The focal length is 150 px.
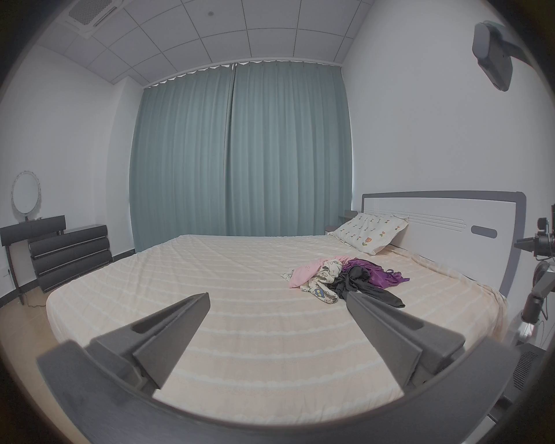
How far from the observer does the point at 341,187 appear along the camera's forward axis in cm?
185.1

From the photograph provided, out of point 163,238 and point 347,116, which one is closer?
point 347,116

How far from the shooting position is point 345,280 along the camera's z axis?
1.890ft

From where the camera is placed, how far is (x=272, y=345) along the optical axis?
324mm

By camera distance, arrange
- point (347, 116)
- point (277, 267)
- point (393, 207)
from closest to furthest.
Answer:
1. point (277, 267)
2. point (393, 207)
3. point (347, 116)

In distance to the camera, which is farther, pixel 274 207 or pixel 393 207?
pixel 274 207

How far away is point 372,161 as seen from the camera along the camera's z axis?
1329 mm

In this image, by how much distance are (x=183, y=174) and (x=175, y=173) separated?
0.128 meters

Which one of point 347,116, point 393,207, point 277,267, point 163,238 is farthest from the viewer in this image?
point 163,238

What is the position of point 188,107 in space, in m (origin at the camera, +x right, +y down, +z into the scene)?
(-1.274, -1.660, 1.639)

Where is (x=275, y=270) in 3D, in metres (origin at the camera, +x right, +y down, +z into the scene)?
(-0.005, 0.258, 0.777)

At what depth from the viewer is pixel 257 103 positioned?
1663 mm

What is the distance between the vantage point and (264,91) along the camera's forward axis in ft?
5.370

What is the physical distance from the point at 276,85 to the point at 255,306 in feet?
8.053

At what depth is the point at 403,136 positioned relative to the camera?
2.805 feet

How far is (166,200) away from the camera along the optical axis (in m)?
1.836

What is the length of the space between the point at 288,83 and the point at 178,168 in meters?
1.922

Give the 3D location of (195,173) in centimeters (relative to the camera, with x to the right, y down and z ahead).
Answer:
(-107.7, -64.1, 179.0)

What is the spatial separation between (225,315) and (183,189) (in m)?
1.916

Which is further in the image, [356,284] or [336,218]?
[336,218]

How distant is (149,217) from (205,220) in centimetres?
100.6

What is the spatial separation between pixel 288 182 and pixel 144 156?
2.233m

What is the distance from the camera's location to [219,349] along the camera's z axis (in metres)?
0.296
